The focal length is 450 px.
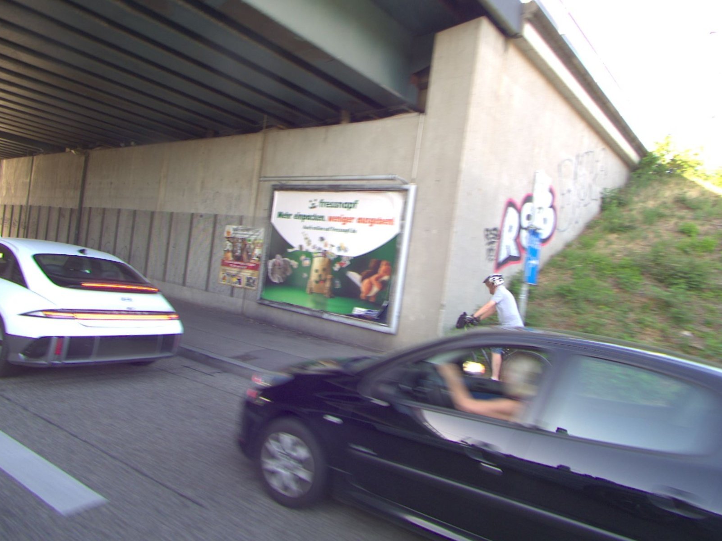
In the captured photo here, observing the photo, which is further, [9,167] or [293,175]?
[9,167]

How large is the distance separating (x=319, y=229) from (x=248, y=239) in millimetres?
2405

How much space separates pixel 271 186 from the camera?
10.6m

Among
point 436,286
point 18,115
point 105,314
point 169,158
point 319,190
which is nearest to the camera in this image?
point 105,314

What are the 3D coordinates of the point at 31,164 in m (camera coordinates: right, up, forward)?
(-14.71, 4.55, 19.96)

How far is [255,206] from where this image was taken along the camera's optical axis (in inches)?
441

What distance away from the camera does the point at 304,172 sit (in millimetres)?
10248

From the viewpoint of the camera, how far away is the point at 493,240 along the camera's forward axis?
900 centimetres

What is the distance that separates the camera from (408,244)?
27.7ft

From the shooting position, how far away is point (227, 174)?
11.9m

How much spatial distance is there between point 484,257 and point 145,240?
10.5 metres

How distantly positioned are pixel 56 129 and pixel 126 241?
5047 mm

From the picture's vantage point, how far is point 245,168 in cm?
1139

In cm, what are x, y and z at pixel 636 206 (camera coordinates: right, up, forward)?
(826, 184, 1343)

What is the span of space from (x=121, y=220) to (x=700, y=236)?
1686cm

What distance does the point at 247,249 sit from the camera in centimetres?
1107

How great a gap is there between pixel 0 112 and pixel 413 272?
14781 millimetres

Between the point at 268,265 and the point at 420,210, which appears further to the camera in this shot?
the point at 268,265

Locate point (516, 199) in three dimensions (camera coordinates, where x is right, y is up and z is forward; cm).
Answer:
(334, 146, 960)

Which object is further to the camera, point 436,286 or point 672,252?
point 672,252

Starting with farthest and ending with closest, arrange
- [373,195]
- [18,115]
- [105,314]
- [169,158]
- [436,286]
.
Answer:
[18,115], [169,158], [373,195], [436,286], [105,314]

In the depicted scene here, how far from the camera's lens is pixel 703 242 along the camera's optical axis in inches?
405

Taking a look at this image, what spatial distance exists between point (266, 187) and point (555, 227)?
7.29 m
